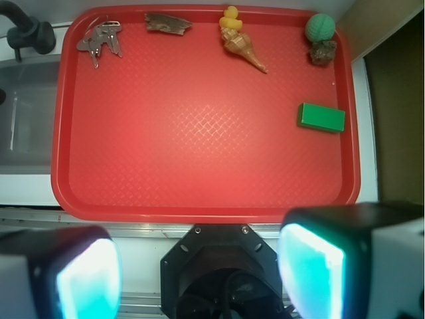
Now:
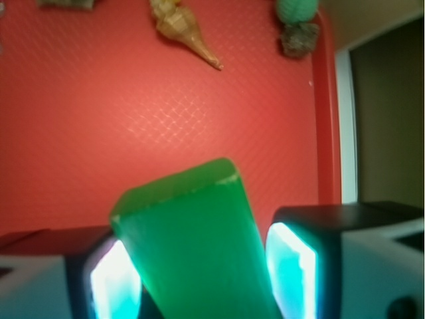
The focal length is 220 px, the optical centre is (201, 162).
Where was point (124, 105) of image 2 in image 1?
[200, 95]
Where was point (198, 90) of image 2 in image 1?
[250, 87]
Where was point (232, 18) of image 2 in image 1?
[274, 39]
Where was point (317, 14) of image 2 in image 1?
[335, 34]
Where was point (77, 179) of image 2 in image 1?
[166, 142]
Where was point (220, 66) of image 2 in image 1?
[266, 71]
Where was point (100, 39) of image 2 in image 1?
[187, 53]
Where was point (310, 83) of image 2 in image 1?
[333, 83]
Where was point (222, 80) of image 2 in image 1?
[267, 80]
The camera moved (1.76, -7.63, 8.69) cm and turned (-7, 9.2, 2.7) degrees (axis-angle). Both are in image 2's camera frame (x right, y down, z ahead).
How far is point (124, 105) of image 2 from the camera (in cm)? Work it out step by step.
Match in image 1: (200, 95)
Lens distortion: small
With the camera's turn undone = (200, 95) rotated by (7, -9.2, -2.7) degrees = (159, 64)
Parallax in y = 64 − 105 = -41 px
Pixels from centre = 64 − 162 = -98 px
Depth = (focal length × move down − pixels from centre × move ahead) ÷ parallax = (220 × (-7.63) − (-98) × 8.69) ÷ (-41) = (-1678.6 − (-851.62)) ÷ (-41) = -826.98 ÷ (-41) = 20.2 cm
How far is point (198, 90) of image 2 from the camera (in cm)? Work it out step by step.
Match in image 1: (250, 87)
Lens distortion: small
With the camera's turn undone = (250, 87) rotated by (7, -9.2, -2.7) degrees = (211, 56)
Parallax in y = 56 − 90 = -34 px
Pixels from centre = 56 − 162 = -106 px
Depth = (focal length × move down − pixels from centre × move ahead) ÷ parallax = (220 × (-7.63) − (-106) × 8.69) ÷ (-34) = (-1678.6 − (-921.14)) ÷ (-34) = -757.46 ÷ (-34) = 22.3 cm
